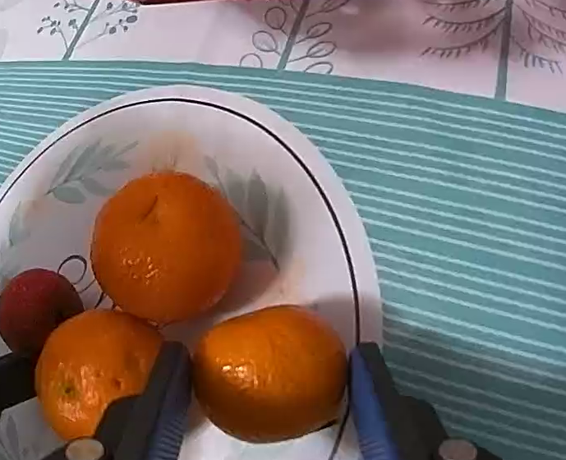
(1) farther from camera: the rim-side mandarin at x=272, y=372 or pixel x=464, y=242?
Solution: pixel x=464, y=242
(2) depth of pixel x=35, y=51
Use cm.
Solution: 25.0
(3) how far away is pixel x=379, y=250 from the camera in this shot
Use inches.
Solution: 5.8
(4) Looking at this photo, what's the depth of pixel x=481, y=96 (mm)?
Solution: 151
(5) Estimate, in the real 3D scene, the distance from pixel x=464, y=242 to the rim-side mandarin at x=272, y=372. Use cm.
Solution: 6.8
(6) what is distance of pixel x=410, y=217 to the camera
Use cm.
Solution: 14.7
